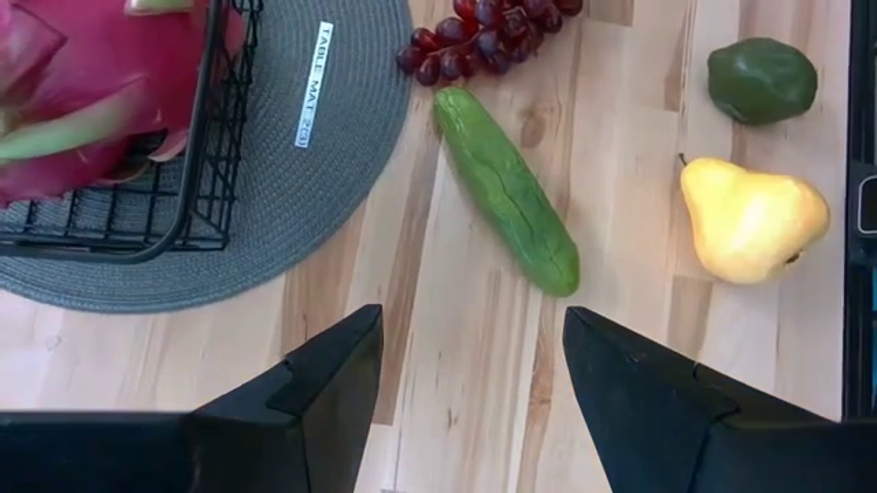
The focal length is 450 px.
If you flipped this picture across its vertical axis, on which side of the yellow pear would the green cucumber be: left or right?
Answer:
right
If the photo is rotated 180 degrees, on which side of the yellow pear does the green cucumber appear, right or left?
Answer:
right
